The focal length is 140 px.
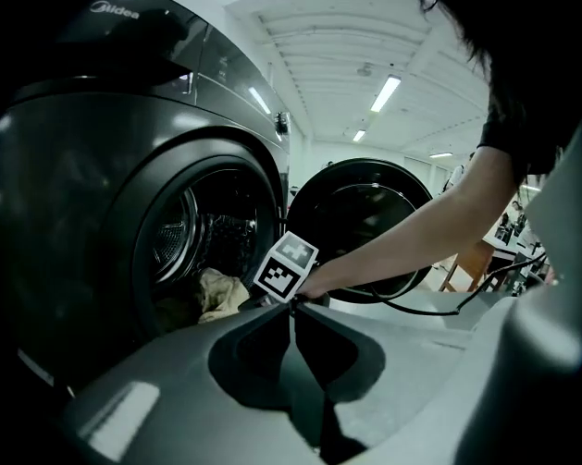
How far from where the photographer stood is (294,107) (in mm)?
2594

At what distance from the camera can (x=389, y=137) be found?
3.475 m

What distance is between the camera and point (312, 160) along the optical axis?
4892 mm

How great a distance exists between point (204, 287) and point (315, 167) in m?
5.374

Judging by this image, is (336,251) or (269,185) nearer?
(269,185)

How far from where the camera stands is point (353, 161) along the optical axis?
306mm

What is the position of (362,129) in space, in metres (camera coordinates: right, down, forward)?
(1.940, -2.828, 3.077)

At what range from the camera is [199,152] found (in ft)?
0.395

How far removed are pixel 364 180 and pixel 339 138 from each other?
18.478 feet

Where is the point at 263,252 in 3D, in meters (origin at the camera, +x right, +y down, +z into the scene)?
(-0.091, 0.067, 0.448)

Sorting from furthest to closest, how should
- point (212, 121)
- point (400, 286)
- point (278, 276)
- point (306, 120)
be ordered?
point (306, 120), point (400, 286), point (278, 276), point (212, 121)

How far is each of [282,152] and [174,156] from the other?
0.297 meters

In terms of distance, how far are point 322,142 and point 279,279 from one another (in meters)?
5.903

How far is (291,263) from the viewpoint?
0.610 ft

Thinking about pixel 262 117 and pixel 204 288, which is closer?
pixel 262 117

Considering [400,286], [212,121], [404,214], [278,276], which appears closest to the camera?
[212,121]

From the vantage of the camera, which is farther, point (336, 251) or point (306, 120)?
point (306, 120)

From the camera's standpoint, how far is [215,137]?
13.3 centimetres

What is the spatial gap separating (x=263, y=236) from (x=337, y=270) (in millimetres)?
281

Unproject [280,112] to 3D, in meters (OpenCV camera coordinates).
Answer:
(-0.026, -0.301, 0.286)

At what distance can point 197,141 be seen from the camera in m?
0.113

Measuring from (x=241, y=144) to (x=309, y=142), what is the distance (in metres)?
5.530

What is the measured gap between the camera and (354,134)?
3.937 metres
